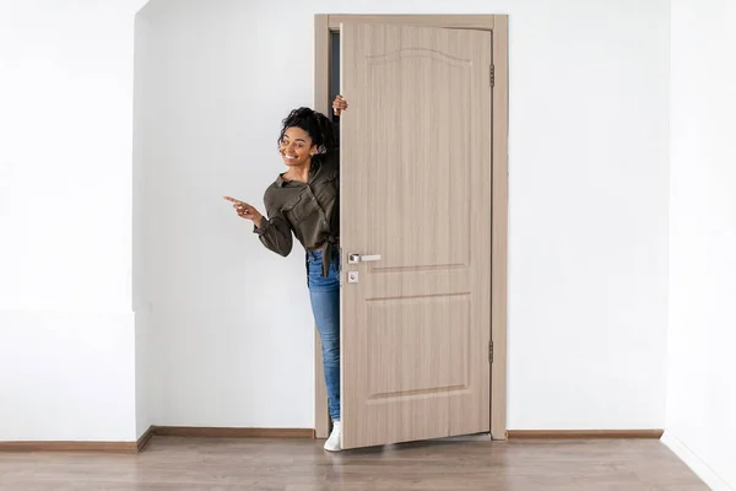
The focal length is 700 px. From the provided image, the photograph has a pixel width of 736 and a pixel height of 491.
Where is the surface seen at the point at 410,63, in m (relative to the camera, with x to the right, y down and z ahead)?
(0.20, -0.86, 3.34)

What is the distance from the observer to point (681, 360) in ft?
11.1

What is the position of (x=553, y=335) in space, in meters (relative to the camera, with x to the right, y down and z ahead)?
(0.94, 0.46, 3.57)

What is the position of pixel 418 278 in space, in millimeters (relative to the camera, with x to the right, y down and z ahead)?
(245, 157, 3395)

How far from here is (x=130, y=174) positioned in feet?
11.1

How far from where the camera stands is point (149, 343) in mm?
3596

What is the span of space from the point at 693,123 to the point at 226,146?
2239mm

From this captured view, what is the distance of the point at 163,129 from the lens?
3559 millimetres

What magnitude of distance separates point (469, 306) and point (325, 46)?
1471 mm

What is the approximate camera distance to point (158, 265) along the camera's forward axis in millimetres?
3588

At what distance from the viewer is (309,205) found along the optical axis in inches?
131

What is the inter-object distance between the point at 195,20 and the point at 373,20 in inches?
35.1

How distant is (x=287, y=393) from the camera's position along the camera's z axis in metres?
3.62

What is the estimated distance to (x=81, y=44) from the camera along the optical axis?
3352 mm

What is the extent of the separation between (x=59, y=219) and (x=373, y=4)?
6.10 ft

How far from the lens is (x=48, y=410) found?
3.40 m

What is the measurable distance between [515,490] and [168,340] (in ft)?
6.06

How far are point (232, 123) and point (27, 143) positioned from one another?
0.97 metres
